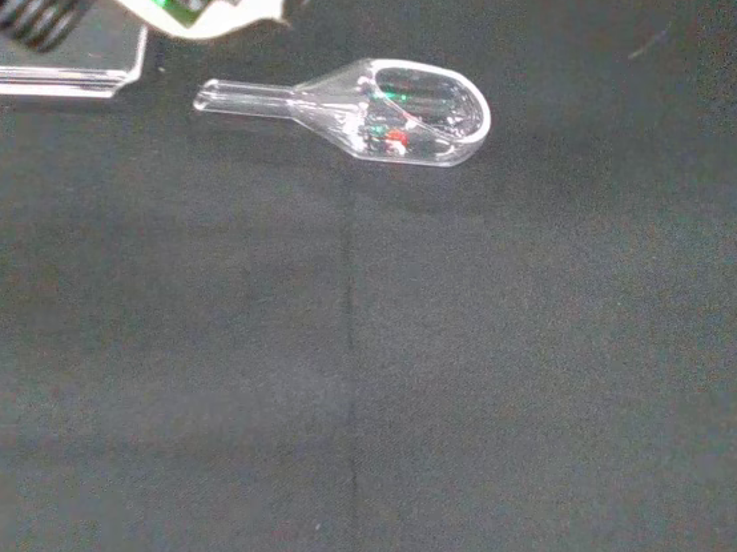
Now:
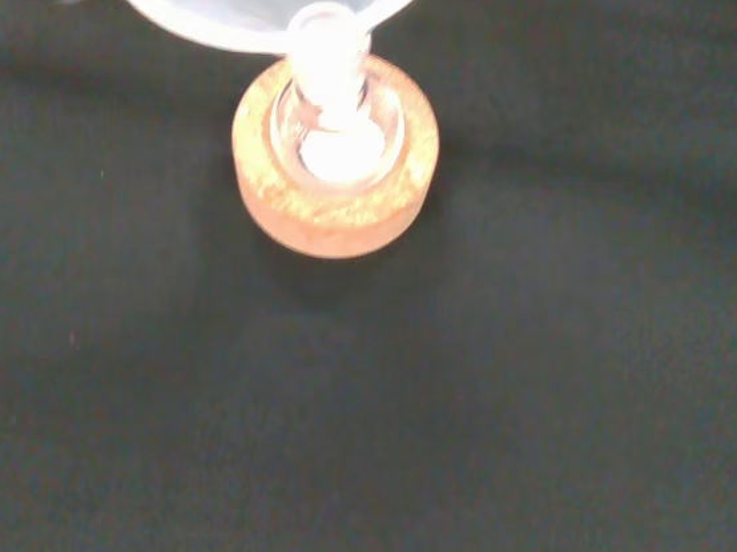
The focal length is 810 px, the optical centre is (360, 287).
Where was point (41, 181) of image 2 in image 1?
out of view
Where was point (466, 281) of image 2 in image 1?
out of view
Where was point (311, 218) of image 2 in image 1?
out of view
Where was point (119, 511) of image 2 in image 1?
out of view
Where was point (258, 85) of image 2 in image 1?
out of view
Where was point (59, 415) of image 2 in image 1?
out of view
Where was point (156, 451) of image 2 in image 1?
out of view
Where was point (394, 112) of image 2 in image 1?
out of view
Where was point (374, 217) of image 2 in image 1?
out of view
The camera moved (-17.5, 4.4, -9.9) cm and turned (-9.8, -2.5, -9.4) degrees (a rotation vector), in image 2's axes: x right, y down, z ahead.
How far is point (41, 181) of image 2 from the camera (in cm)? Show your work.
Match in image 1: out of view, so can't triangulate
Depth by eye ≈ 32.4 cm
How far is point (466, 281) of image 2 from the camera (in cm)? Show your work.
Match in image 1: out of view, so can't triangulate
Depth by eye ≈ 32.7 cm
